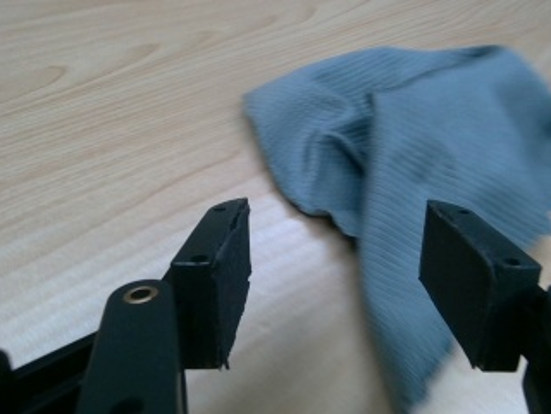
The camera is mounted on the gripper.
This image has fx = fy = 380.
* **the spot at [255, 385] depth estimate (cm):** 12.3
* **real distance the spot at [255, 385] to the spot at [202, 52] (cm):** 18.3
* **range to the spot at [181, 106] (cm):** 19.5
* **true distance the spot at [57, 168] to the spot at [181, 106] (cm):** 6.4
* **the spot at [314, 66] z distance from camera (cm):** 20.6
